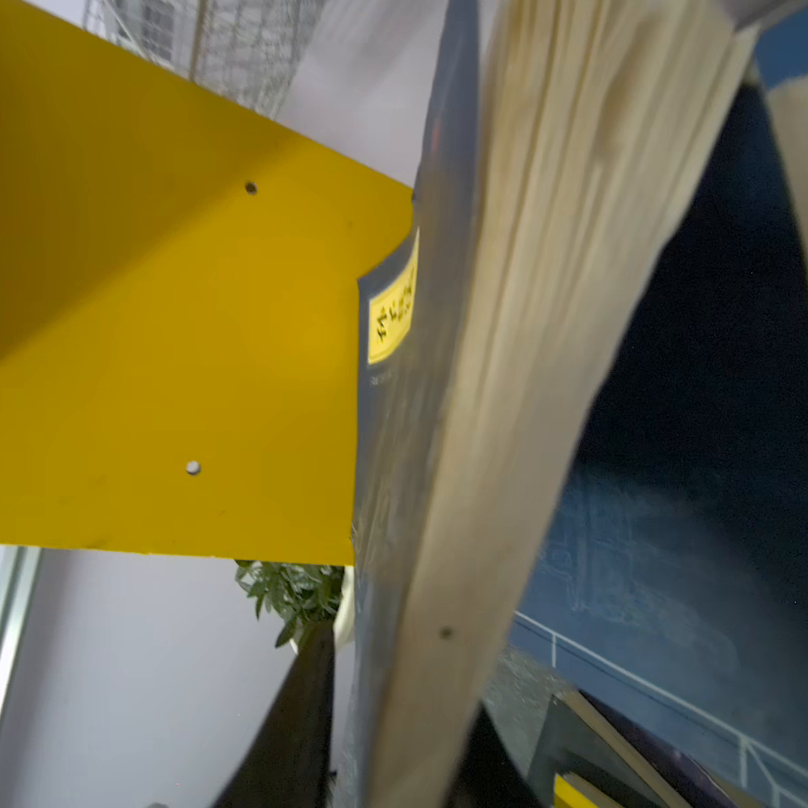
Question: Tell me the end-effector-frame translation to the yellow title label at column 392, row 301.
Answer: right: 1.1 cm; up: 2.7 cm; forward: 14.3 cm

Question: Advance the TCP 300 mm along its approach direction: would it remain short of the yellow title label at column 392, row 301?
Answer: no

